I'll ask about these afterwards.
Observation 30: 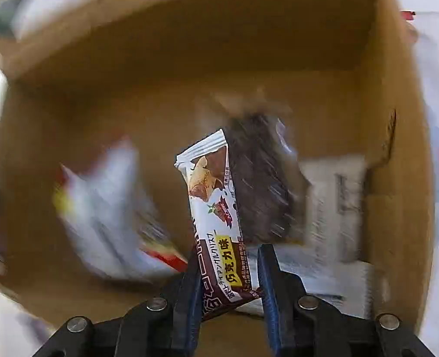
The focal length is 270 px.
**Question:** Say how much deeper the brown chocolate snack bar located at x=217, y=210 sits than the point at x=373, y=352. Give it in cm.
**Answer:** 5.1

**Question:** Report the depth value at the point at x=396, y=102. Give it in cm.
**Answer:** 10.6

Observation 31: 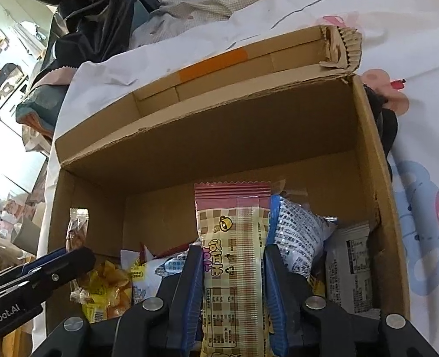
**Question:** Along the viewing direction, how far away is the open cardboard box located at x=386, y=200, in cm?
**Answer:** 11.4

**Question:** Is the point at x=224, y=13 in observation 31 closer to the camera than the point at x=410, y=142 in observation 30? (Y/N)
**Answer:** N

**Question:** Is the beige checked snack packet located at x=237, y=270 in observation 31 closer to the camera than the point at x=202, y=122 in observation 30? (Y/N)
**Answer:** Y

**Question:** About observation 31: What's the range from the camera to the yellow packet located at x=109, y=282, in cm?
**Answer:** 19.4

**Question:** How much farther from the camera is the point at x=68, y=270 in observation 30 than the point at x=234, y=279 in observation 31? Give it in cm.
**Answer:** 10.1

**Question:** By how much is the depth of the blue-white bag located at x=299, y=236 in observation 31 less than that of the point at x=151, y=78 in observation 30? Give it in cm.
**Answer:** 7.3

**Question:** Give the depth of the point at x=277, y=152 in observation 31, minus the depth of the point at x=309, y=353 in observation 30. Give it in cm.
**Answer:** 16.6

